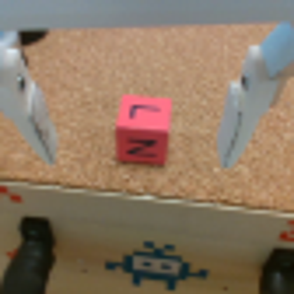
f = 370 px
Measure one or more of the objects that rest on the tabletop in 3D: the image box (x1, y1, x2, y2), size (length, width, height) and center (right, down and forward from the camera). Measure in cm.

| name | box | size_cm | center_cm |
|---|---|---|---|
| red letter cube | [116, 94, 172, 164] | [3.6, 3.4, 3.7] | [-0.2, -1.1, 26.4] |

